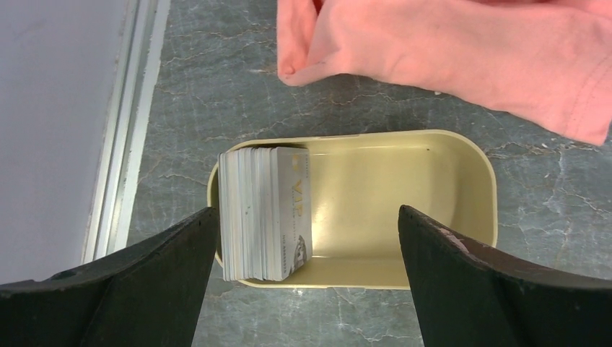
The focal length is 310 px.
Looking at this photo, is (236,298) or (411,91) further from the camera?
(236,298)

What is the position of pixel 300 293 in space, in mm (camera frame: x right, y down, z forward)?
(-9, 98, 256)

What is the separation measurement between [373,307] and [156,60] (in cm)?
27.6

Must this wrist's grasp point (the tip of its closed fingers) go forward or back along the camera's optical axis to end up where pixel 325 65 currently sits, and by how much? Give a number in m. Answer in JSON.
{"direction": "forward", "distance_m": 0.037}

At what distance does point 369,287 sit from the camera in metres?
0.20

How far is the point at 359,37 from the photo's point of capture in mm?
191

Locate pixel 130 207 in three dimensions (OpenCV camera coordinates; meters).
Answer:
(-0.162, 0.029, 0.278)

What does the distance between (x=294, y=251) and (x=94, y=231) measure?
0.802 feet

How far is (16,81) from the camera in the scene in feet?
0.77

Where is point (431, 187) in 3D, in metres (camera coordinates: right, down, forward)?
(0.090, 0.010, 0.233)

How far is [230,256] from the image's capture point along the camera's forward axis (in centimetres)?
20.3

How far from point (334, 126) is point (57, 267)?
1.018ft

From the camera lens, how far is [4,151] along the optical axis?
238mm

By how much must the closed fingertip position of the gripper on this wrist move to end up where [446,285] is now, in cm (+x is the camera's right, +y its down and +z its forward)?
(4.4, 1.6, -5.3)

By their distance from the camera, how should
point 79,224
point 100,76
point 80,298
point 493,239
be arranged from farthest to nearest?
point 79,224 > point 100,76 > point 493,239 > point 80,298

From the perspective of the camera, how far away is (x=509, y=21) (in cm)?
19.8

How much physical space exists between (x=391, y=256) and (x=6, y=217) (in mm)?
311

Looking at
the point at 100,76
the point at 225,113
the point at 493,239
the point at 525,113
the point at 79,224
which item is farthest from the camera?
the point at 79,224

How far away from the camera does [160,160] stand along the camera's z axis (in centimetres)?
27.1

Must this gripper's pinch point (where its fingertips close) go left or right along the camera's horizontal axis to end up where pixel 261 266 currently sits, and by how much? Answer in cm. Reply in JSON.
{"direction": "left", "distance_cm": 3.0}

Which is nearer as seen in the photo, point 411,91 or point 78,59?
point 411,91

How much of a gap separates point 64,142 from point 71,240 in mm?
104

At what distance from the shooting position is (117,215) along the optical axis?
0.30m

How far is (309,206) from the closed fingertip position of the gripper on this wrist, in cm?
9.7

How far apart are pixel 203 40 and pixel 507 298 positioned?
27.4 centimetres

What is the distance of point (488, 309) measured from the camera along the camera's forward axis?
0.07 meters

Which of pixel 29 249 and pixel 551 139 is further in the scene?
pixel 29 249
